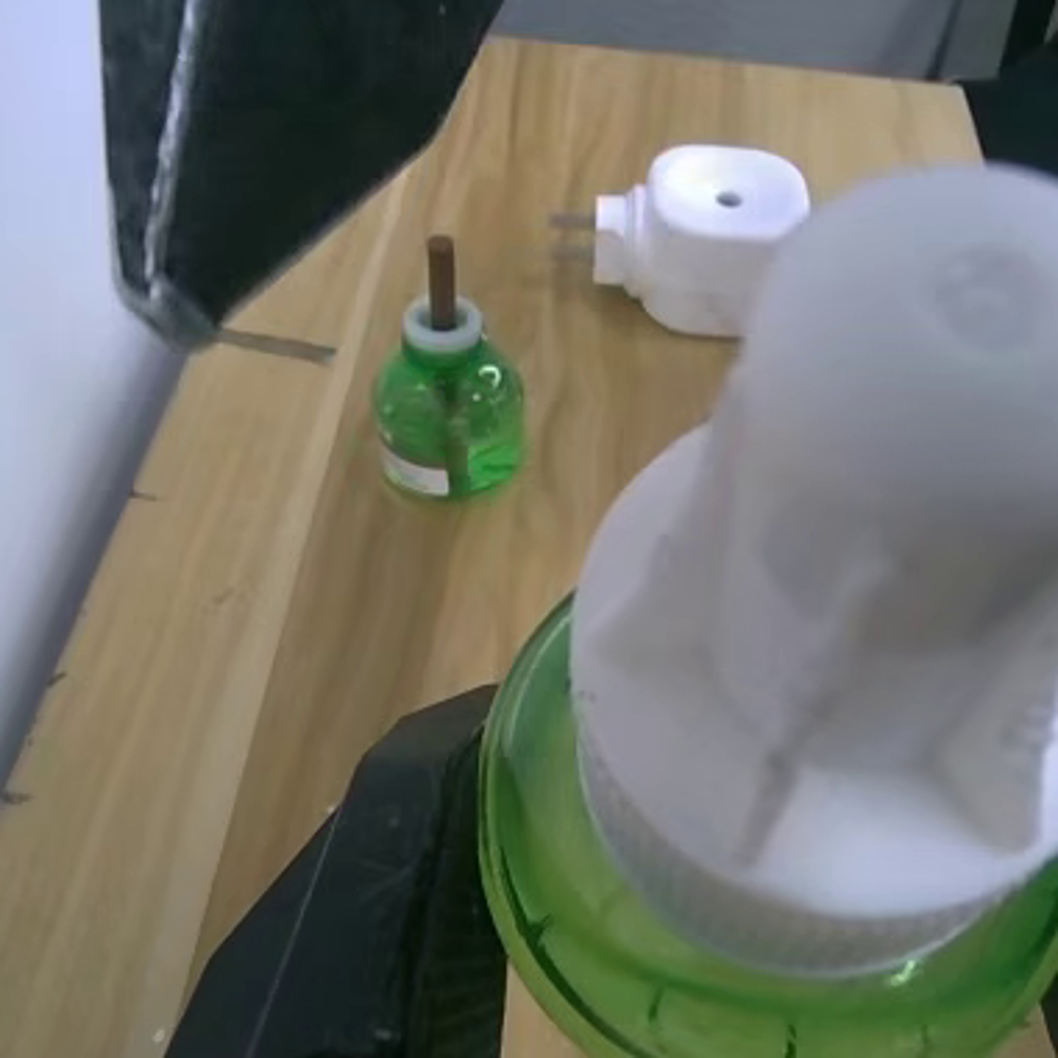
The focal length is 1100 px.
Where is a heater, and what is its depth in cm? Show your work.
Pixel: (705, 232)
Edge pixels: (646, 307), (734, 149)
Size in pixels = √((734 − 646)² + (307 − 149)²) = 181 px
True size ≈ 6.1 cm
Distance = focal length × true size ÷ size in pixels = 1100 × 6.1 ÷ 181 = 37.1 cm
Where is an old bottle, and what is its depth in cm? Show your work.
Pixel: (444, 413)
Edge pixels: (449, 238), (449, 496)
Size in pixels = 496 − 238 = 258 px
True size ≈ 7.3 cm
Distance = focal length × true size ÷ size in pixels = 1100 × 7.3 ÷ 258 = 31.1 cm
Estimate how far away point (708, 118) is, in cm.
45.8
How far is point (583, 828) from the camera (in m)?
0.068
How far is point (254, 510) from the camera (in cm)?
31.9
